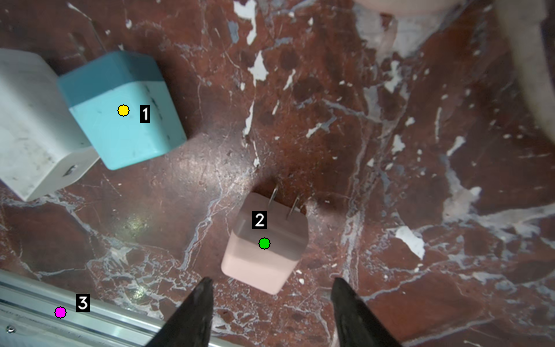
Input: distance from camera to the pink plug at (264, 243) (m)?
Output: roughly 0.106 m
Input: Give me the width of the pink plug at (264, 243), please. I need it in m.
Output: roughly 0.040 m
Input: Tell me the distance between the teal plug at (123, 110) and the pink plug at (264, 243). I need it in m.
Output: roughly 0.091 m
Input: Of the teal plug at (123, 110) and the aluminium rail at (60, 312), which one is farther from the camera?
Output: the aluminium rail
